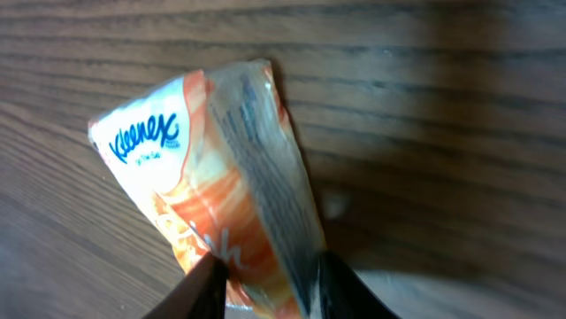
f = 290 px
Determine the left-right offset of the orange Kleenex tissue pack at pixel 195,144 from the fingertips.
=> 0.8 inches left
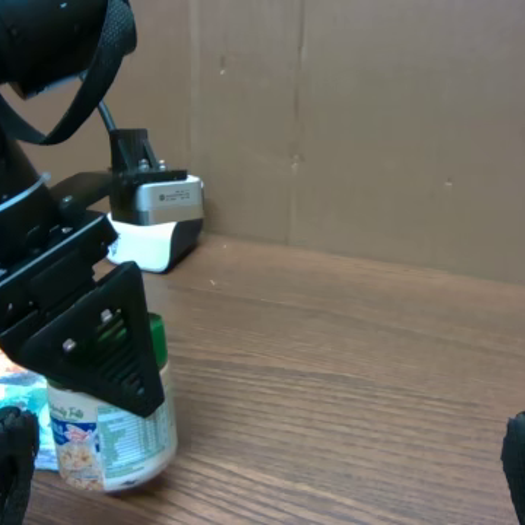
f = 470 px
Determine the left-right offset of the green-lidded jar at pixel 117,445 from the fingertips.
=> 3.4 inches left
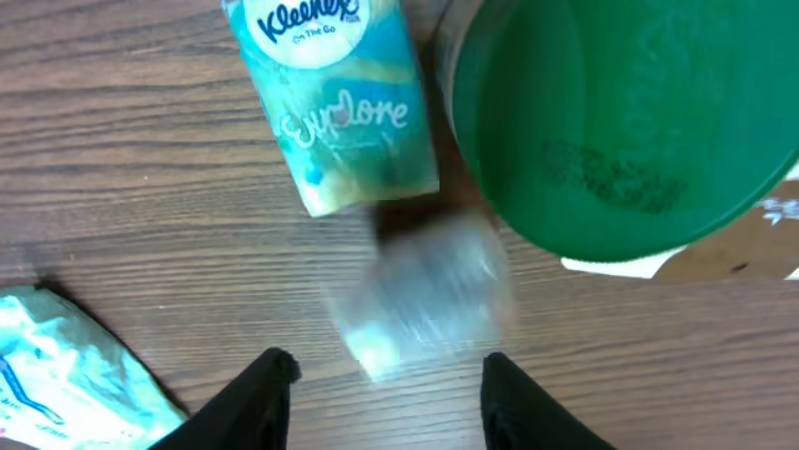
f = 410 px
Determine the left-right offset of the green-lidded jar at pixel 622,99 from the fingertips.
=> 1.6 inches right
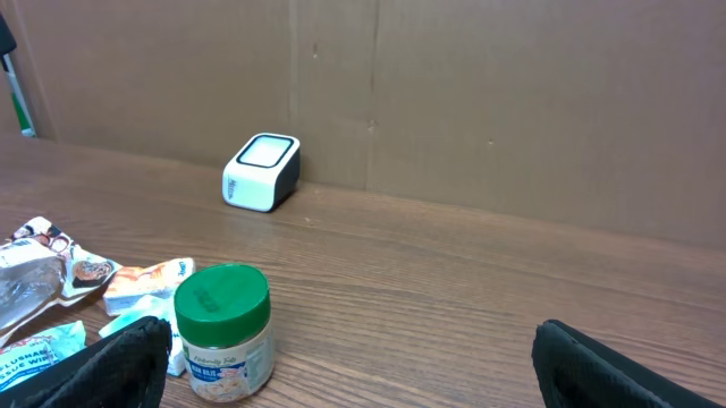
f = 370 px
Determine the left-right offset of the jar at pixel 222,295 from the fingertips.
=> 3.9 inches left
